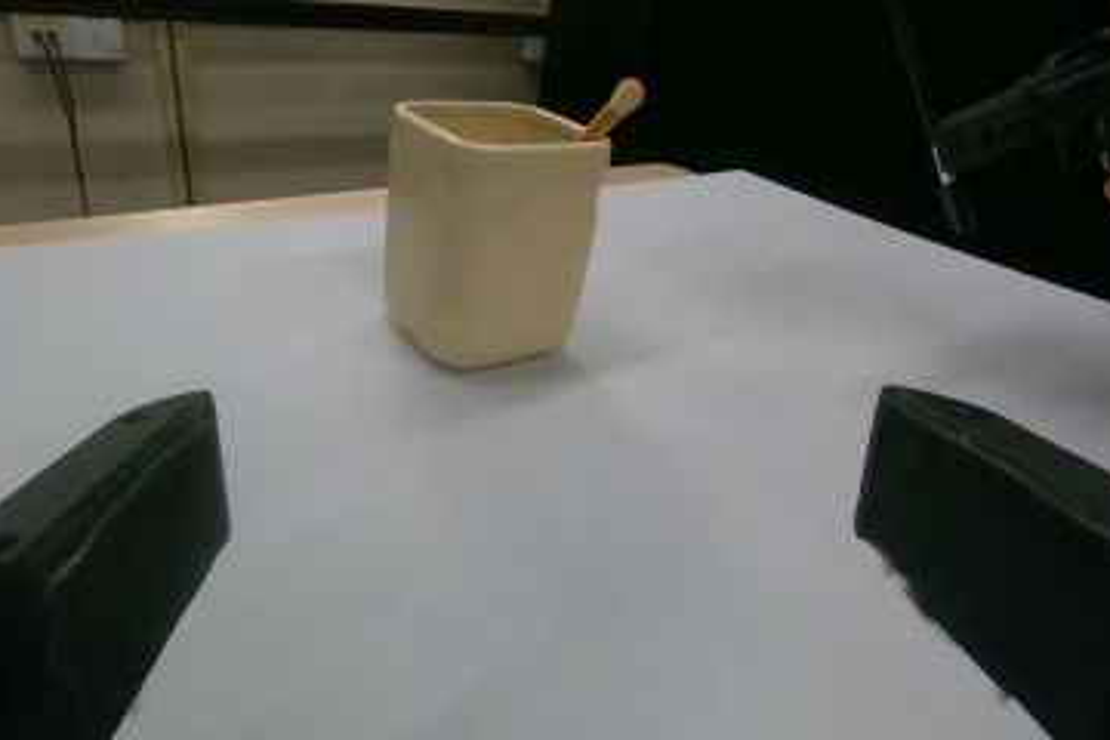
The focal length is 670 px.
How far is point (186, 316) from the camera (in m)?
0.342
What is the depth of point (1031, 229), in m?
0.919
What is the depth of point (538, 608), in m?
0.214
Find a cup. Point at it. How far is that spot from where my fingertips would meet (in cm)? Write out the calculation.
Where the fingertips would meet: at (533, 414), depth: about 11.4 cm
Cup: at (494, 177), depth: about 26.8 cm
Forward = object depth - fingertip depth = 26.8 - 11.4 = 15.4 cm
Right of the fingertips: about -0.2 cm
Down from the fingertips: about -8.5 cm
Straight-line distance = sqrt(forward^2 + right^2 + down^2) = sqrt(15.4^2 + (-0.2)^2 + (-8.5)^2) = 17.6 cm
